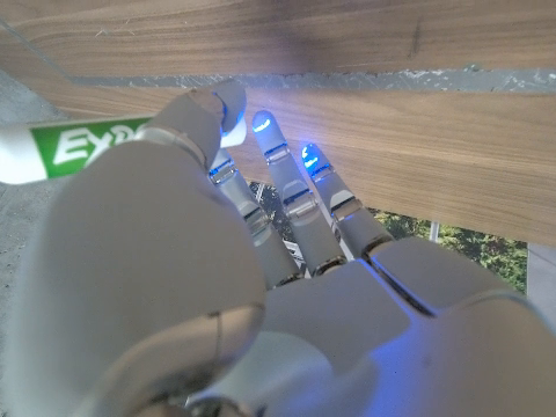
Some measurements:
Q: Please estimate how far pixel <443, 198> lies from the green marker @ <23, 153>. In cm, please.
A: 39.1 cm
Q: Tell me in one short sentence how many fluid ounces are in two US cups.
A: Two US cups hold 16 US fluid ounces.
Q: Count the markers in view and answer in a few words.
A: One marker
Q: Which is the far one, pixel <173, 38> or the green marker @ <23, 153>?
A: Pixel <173, 38>
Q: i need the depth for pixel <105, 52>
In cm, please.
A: 34.1 cm
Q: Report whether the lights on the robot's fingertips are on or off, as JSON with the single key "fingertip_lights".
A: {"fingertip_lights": "on"}
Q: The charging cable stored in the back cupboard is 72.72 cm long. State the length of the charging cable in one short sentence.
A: The charging cable is 72.72 cm long.
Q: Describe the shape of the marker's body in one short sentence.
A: The marker's body is a long cylinder.
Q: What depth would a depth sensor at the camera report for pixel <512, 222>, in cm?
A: 32.7 cm
